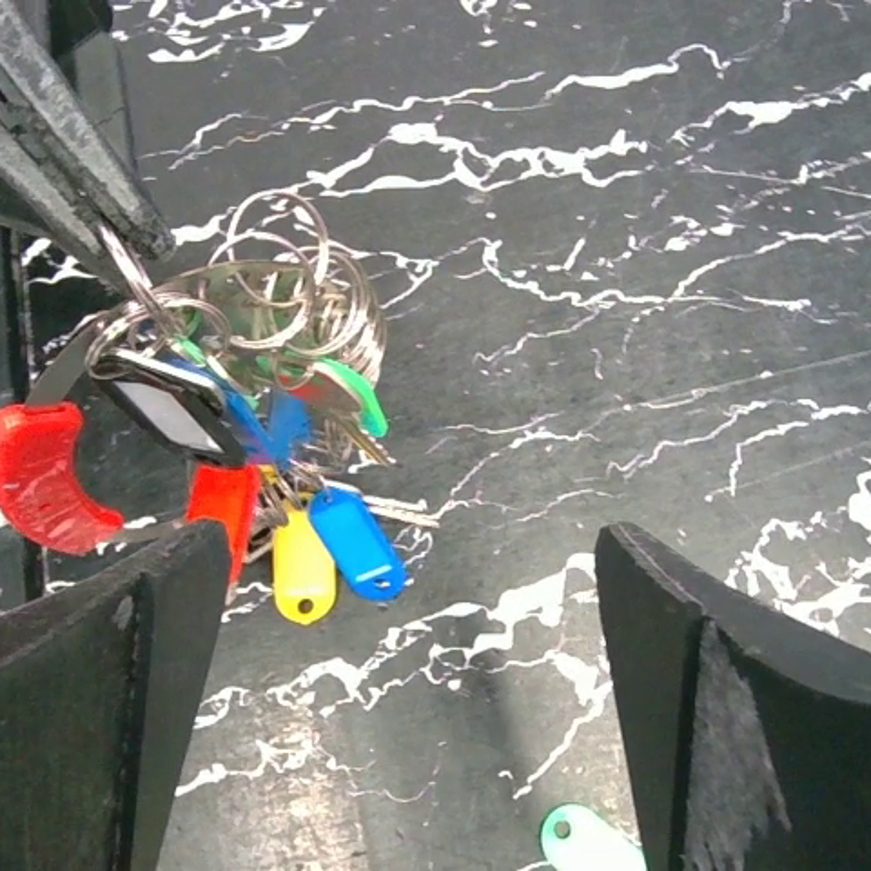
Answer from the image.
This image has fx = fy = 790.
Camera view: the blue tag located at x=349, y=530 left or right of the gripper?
left
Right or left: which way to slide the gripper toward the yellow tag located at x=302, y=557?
left
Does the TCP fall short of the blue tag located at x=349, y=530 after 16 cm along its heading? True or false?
false
